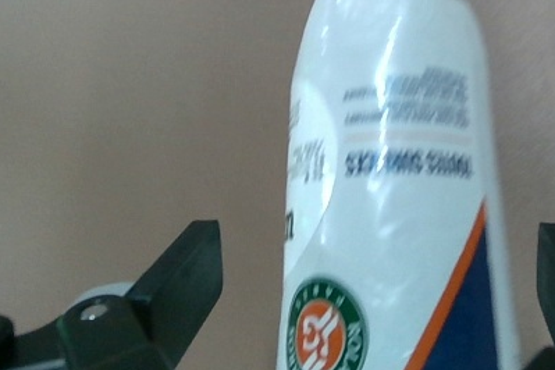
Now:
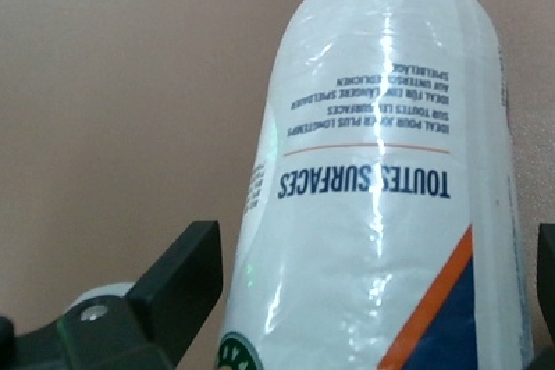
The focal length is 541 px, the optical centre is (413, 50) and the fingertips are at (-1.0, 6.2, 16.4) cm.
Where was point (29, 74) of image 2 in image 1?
[24, 53]
